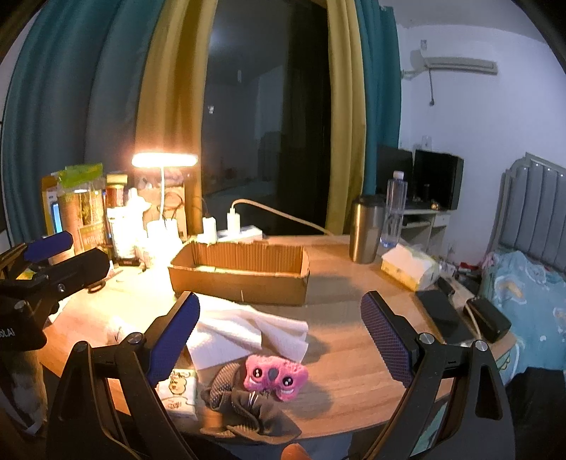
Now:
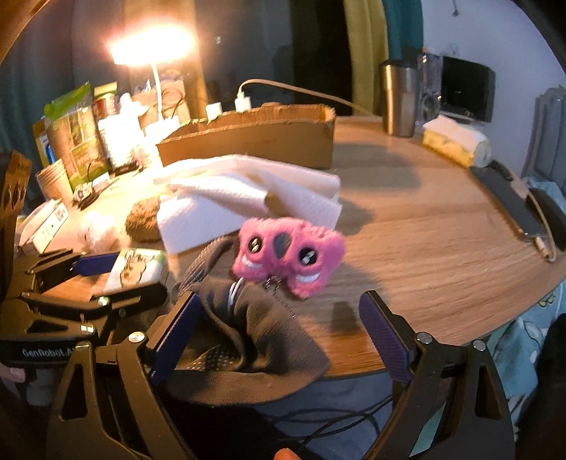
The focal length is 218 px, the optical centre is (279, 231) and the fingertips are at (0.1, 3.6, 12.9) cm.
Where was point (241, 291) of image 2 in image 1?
[256, 398]
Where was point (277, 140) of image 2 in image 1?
[266, 285]
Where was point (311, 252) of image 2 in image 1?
[289, 379]
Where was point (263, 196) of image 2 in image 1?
[260, 340]
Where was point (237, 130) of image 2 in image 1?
[238, 275]
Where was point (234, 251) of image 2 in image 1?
[242, 373]
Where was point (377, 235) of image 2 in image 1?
[330, 362]
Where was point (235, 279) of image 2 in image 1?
[247, 390]
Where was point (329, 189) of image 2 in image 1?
[301, 332]
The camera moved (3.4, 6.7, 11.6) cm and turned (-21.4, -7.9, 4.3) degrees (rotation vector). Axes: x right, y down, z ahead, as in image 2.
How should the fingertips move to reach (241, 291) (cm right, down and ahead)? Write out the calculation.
In image 1: (256, 398)
Lens distortion: too large to triangulate
Depth by eye: about 11.3 cm
Right of the camera = (x - centre x) * depth / focal length = (241 - 279) * 11.3 / 218 = -2.0 cm
Down from the camera = (y - centre y) * depth / focal length = (291 - 231) * 11.3 / 218 = 3.1 cm
Offset = (right, down, depth) - fingertips = (-2.0, 3.1, 11.3) - (0.1, 3.6, 12.9) = (-2.1, -0.5, -1.6) cm
Between the fingers? maybe
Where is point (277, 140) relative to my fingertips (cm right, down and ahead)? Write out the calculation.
In image 1: (266, 285)
Lens distortion: too large to triangulate
Depth by eye: about 25.5 cm
Right of the camera: about -0.2 cm
Down from the camera: about -11.3 cm
Offset = (right, down, depth) - fingertips = (-0.2, -11.3, 25.5) - (0.1, 3.6, 12.9) = (-0.3, -14.9, 12.6) cm
Between the fingers? no
